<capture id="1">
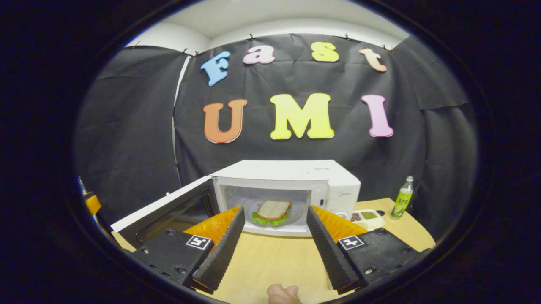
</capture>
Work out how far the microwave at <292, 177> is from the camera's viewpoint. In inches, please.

14.2 in

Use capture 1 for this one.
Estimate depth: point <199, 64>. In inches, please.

29.1 in

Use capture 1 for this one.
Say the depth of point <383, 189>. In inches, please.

23.9 in

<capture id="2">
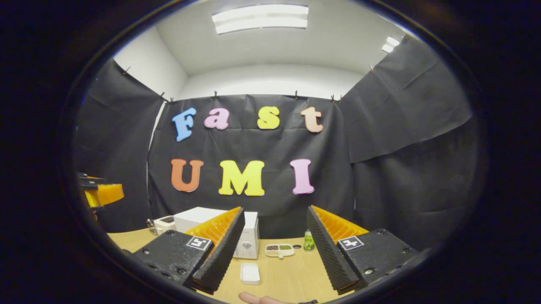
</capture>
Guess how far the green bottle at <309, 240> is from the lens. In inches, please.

21.8 in

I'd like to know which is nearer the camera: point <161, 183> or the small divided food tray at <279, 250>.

the small divided food tray at <279, 250>

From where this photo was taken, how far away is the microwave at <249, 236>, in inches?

19.2 in

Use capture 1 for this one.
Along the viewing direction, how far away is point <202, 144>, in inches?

31.3 in

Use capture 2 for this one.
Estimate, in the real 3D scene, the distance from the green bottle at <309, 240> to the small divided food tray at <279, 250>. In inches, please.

7.3 in

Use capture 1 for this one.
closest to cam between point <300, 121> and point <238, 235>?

point <238, 235>

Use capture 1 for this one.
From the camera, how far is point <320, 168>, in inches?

17.6 in

